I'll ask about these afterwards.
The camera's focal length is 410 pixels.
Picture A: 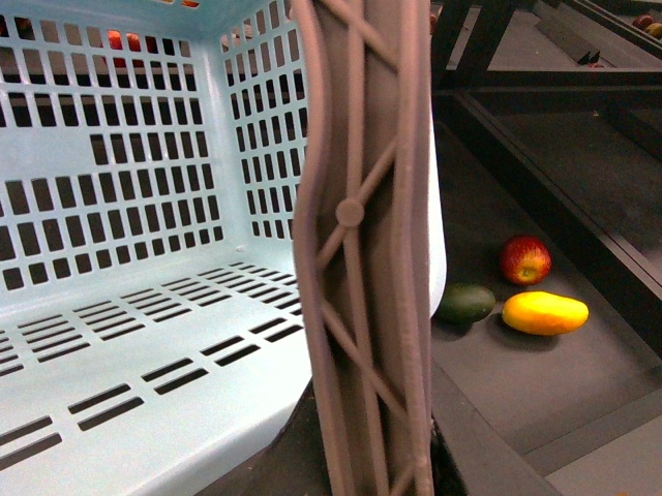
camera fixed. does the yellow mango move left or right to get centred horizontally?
left

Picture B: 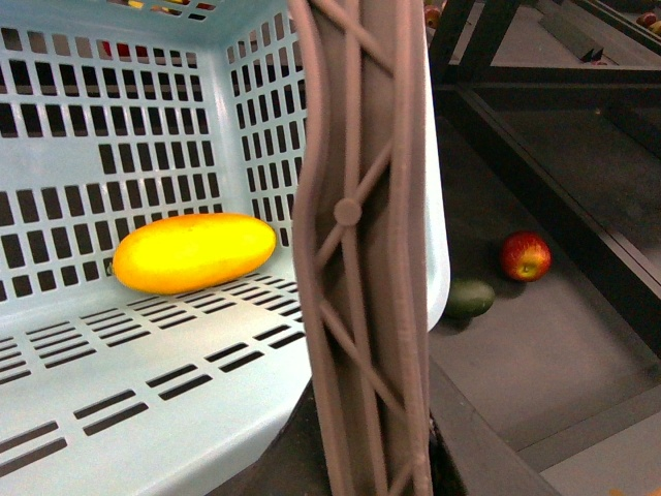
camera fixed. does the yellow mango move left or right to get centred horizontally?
right

